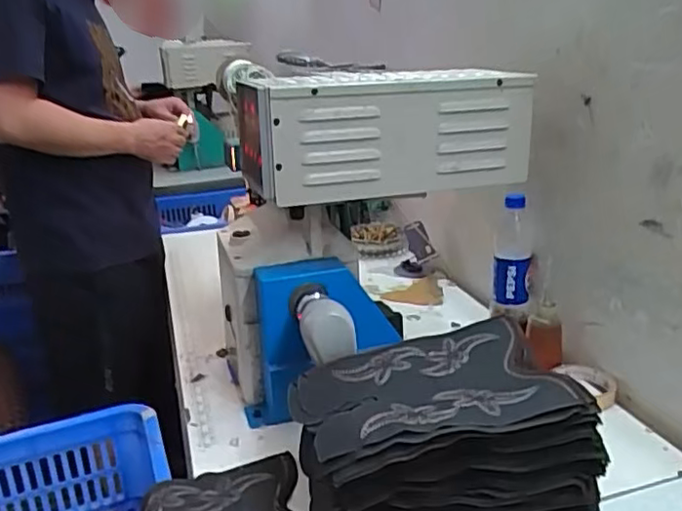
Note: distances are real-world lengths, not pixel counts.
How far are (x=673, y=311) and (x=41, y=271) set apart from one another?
1.180 metres

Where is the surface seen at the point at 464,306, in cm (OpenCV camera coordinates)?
(22.0, 9.1, 112.2)

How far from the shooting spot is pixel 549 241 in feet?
2.959

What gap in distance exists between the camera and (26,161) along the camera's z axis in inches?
46.75

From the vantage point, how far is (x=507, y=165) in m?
0.780

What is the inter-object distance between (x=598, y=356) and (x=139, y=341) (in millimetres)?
849

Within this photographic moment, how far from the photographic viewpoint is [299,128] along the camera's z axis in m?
0.708

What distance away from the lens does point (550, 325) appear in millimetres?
880

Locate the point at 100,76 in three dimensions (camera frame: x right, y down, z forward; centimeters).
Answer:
(-48.1, -35.9, 126.7)

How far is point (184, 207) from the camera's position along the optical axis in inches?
78.69

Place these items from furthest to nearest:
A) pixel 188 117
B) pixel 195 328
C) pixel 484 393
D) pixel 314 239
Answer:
pixel 188 117 > pixel 195 328 > pixel 314 239 > pixel 484 393

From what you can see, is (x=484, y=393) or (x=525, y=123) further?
(x=525, y=123)

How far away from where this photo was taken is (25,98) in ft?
3.672

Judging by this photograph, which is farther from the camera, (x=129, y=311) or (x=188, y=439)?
(x=129, y=311)

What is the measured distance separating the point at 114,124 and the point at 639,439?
3.413ft

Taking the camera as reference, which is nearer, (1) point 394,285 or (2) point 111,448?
(2) point 111,448

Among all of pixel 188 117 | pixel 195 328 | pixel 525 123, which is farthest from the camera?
pixel 188 117

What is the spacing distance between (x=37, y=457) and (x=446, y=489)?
21.65 inches

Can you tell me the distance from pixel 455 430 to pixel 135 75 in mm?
2317

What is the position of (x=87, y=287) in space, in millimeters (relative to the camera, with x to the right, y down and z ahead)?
(-520, 65, 1296)

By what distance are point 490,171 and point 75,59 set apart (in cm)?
84.7

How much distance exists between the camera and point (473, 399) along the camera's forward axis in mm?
586

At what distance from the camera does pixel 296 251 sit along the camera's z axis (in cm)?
82.8
